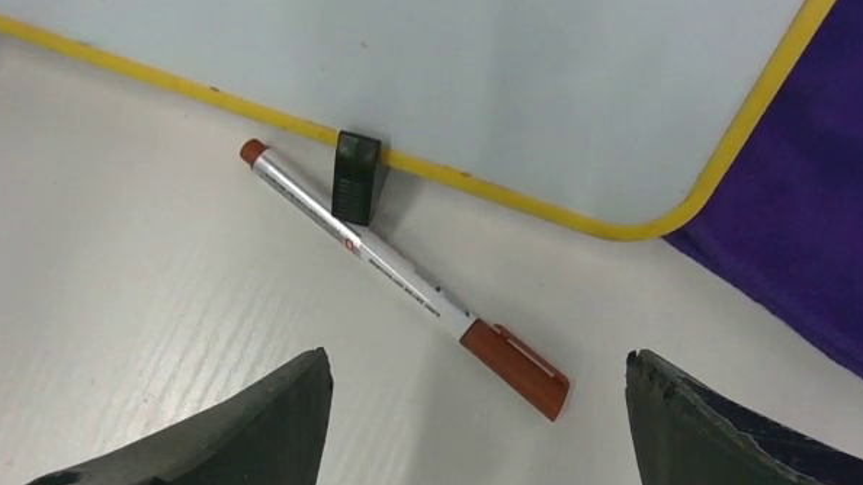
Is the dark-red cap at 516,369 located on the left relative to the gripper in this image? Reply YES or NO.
NO
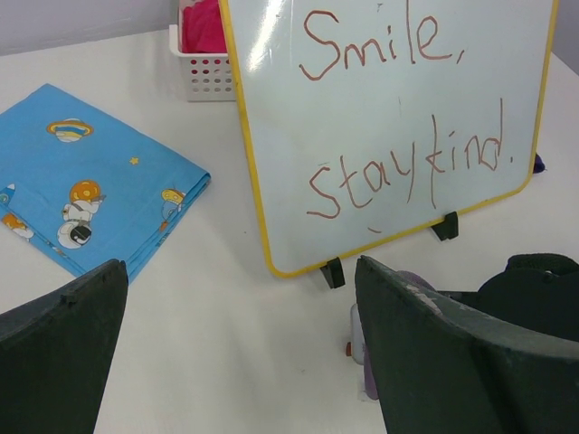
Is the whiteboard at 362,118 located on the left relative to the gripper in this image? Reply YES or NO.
NO
